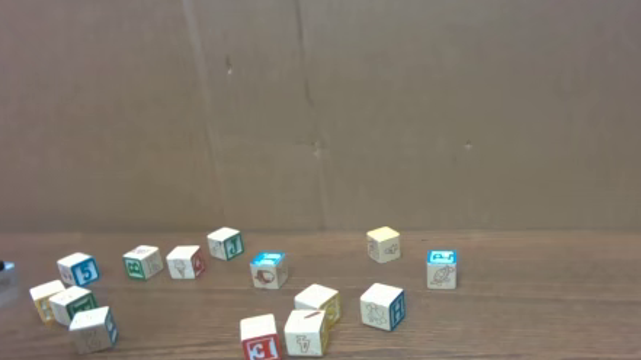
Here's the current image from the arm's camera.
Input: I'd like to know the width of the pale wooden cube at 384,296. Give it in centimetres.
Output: roughly 4.1 centimetres
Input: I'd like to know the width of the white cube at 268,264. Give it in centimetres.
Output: roughly 3.9 centimetres
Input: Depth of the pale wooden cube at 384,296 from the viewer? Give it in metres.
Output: roughly 0.433 metres
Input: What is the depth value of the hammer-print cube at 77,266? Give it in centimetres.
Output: roughly 53.9 centimetres
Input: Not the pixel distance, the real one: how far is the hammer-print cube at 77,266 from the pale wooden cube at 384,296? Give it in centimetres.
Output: roughly 36.4 centimetres
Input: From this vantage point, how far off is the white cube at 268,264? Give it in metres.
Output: roughly 0.502 metres
